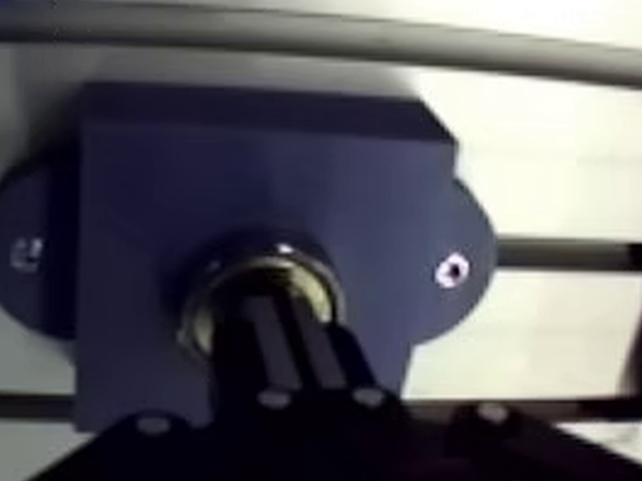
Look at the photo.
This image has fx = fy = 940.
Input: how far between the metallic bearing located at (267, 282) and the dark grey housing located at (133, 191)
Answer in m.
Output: 0.03m or so.
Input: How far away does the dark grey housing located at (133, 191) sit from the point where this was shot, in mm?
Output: I'd estimate 178mm.
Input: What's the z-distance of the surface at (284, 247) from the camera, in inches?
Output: Estimated at 7in.
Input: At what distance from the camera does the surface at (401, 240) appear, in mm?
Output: About 194mm.
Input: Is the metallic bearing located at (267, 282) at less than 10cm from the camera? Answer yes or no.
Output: no
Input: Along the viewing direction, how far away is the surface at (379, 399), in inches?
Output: Approximately 6in.
